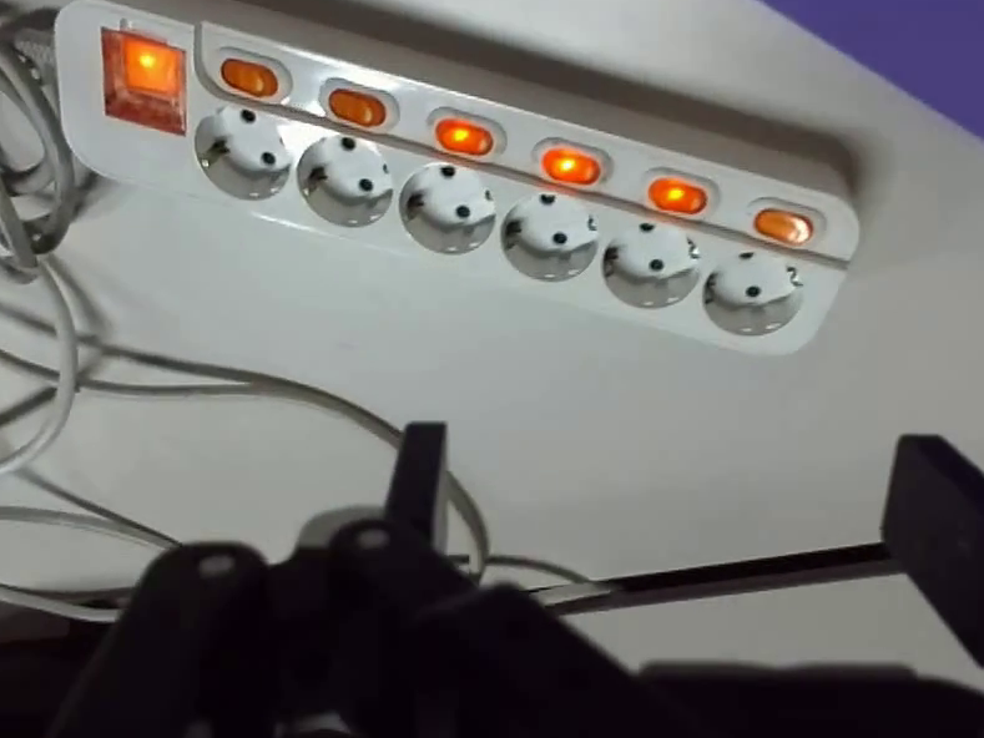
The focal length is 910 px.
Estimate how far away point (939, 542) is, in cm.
14.4
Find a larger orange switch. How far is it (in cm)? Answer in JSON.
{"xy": [144, 80], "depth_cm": 34.2}
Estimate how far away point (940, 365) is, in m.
0.422
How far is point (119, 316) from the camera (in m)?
0.460
